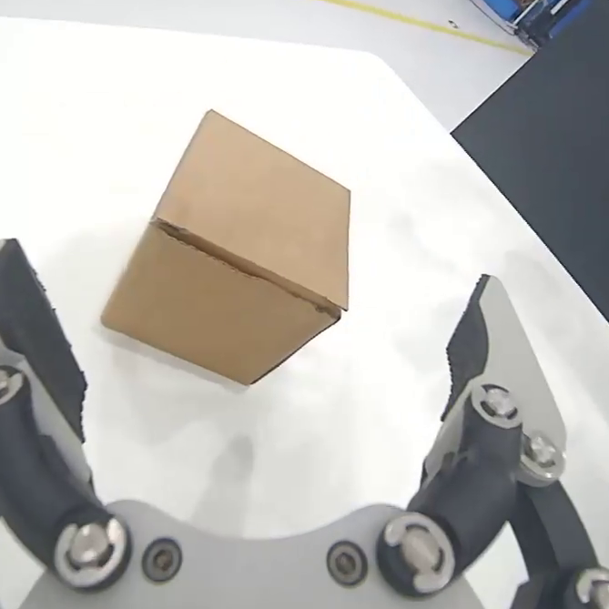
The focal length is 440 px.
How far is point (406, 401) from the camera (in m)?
0.27
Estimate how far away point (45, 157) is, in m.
0.24
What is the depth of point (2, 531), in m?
0.15
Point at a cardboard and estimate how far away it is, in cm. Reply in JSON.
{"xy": [235, 273], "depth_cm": 16.5}
